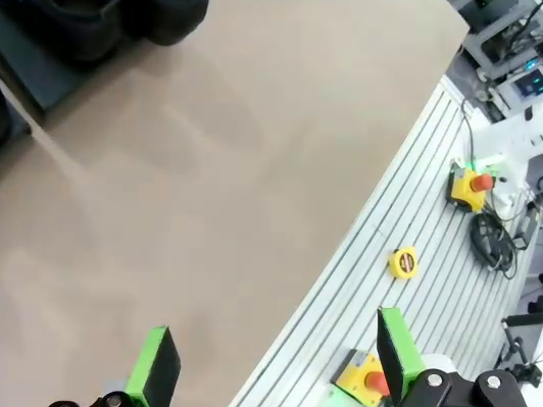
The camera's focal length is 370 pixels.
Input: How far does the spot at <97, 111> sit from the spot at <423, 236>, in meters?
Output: ~0.66 meters.
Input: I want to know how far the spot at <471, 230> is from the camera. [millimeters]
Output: ~794 millimeters.
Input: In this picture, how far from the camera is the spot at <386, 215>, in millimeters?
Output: ~715 millimeters.
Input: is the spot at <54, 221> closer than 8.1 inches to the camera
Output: No.
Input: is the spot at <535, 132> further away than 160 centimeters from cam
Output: No.
